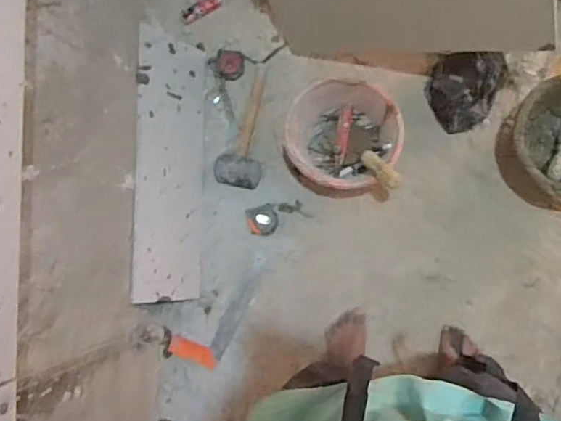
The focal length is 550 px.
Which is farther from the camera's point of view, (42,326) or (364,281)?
(364,281)

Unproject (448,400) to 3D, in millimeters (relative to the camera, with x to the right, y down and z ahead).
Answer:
(163, 184, 523)

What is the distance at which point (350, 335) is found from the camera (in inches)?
51.43

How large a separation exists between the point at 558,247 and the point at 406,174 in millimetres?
386

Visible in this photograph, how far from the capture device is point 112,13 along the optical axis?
1.104 metres

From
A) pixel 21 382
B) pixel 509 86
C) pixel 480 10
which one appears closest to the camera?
pixel 21 382

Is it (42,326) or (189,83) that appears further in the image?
(189,83)

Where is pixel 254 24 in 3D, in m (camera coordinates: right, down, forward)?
(-0.064, -0.467, 1.424)

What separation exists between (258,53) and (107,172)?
0.510m

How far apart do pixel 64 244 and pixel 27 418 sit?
27.3 centimetres

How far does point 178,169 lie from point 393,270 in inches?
22.19

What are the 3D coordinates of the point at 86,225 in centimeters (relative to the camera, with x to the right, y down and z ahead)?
(-34.7, 2.8, 101.4)

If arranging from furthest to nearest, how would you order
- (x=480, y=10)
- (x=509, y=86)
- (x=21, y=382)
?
(x=509, y=86) > (x=480, y=10) > (x=21, y=382)

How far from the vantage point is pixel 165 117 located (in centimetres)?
128.0

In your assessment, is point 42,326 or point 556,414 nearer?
point 42,326

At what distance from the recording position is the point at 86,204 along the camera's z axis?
1010 mm

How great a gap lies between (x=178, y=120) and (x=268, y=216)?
0.307 m

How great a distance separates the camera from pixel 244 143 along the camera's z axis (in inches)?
54.57

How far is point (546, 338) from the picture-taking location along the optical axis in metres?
1.277

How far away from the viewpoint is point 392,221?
1.322 meters

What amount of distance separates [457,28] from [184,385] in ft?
3.382

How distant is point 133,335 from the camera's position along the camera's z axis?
46.01 inches

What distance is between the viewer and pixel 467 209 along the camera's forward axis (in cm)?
132.9
